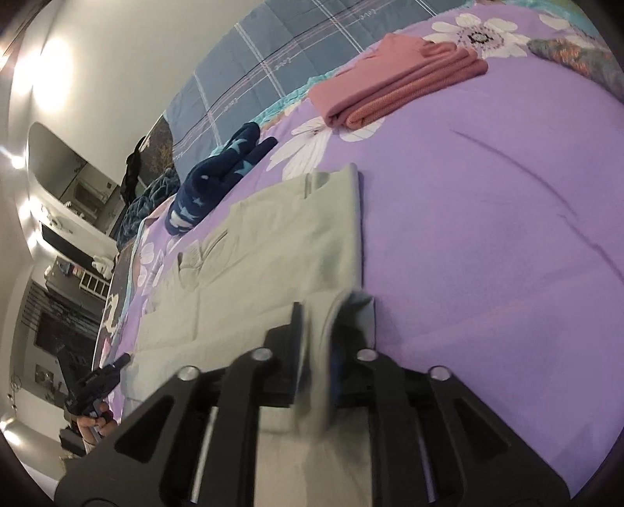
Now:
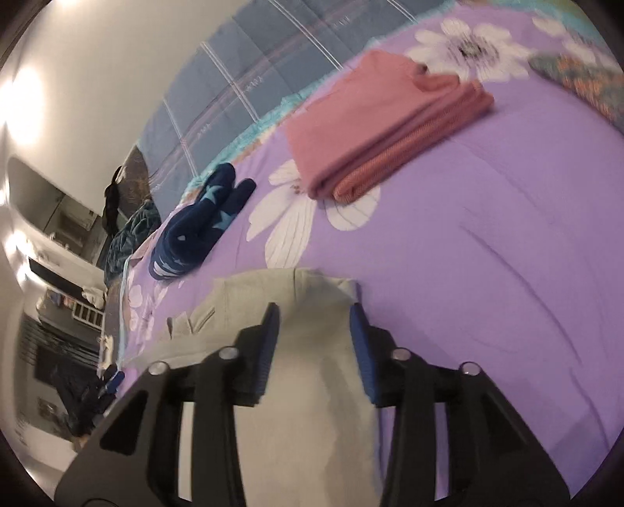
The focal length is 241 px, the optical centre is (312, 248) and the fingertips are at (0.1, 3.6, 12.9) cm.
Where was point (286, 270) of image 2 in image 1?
[300, 177]
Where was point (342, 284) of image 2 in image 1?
[348, 170]
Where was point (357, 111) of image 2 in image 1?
[370, 71]
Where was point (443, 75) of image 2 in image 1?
[443, 43]
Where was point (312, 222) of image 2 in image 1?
[327, 143]
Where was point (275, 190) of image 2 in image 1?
[296, 136]
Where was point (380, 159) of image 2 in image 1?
[386, 97]
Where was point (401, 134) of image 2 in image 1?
[405, 81]
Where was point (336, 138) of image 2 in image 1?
[351, 86]
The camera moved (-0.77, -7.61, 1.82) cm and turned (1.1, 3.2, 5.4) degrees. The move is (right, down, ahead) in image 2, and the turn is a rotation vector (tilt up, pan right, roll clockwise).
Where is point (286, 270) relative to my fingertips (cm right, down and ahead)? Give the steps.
Same point in image 1: (300, 177)
Lens distortion: small
Corrected for the turn = (300, 177) rotated by (-1.1, -3.2, -5.4) degrees = (280, 184)
Parallax in y = 184 - 270 = -86 px
Pixels from centre = 184 - 248 = -64 px
Depth = (focal length × move down - pixels from centre × move ahead) / parallax = (241 × (-7.61) - (-64) × 1.82) / (-86) = (-1834.01 - (-116.48)) / (-86) = -1717.53 / (-86) = 20.0 cm
Right of the camera = (x - centre x) × depth / focal length = (286 - 312) × 20.0 / 241 = -2.2 cm
Down from the camera = (y - centre y) × depth / focal length = (270 - 248) × 20.0 / 241 = 1.8 cm
From the fingertips = (right, down, depth) - fingertips = (-2.2, 1.8, 20.0) - (0.1, 3.6, 12.9) = (-2.3, -1.8, 7.1) cm
Would the fingertips close on that exact spot? no
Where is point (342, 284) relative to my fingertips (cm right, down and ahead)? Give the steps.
Same point in image 1: (348, 170)
Lens distortion: small
Corrected for the turn = (348, 170) rotated by (-1.1, -3.2, -5.4) degrees = (327, 173)
Parallax in y = 173 - 284 = -111 px
Pixels from centre = 173 - 248 = -75 px
Depth = (focal length × move down - pixels from centre × move ahead) / parallax = (241 × (-7.61) - (-75) × 1.82) / (-111) = (-1834.01 - (-136.5)) / (-111) = -1697.51 / (-111) = 15.3 cm
Right of the camera = (x - centre x) × depth / focal length = (342 - 312) × 15.3 / 241 = 1.9 cm
Down from the camera = (y - centre y) × depth / focal length = (284 - 248) × 15.3 / 241 = 2.3 cm
From the fingertips = (right, down, depth) - fingertips = (1.9, 2.3, 15.3) - (0.1, 3.6, 12.9) = (1.8, -1.3, 2.4) cm
Would the fingertips close on that exact spot? no
